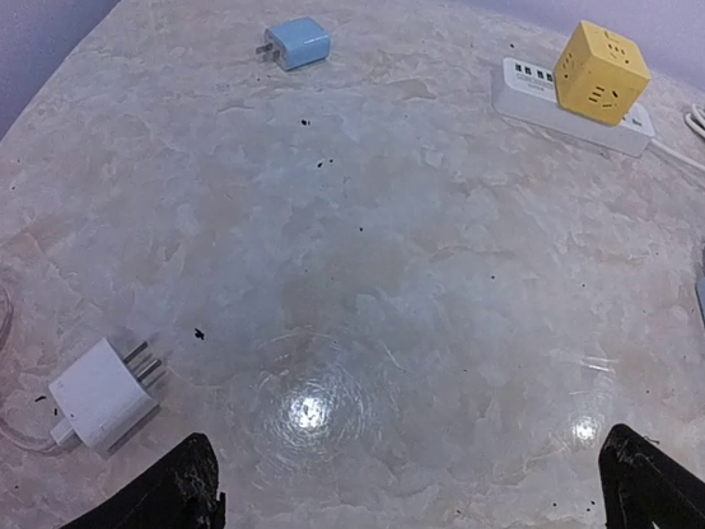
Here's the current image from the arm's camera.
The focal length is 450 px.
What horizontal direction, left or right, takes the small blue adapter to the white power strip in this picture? right
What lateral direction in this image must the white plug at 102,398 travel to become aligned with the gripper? right
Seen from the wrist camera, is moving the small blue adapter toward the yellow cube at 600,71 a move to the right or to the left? right
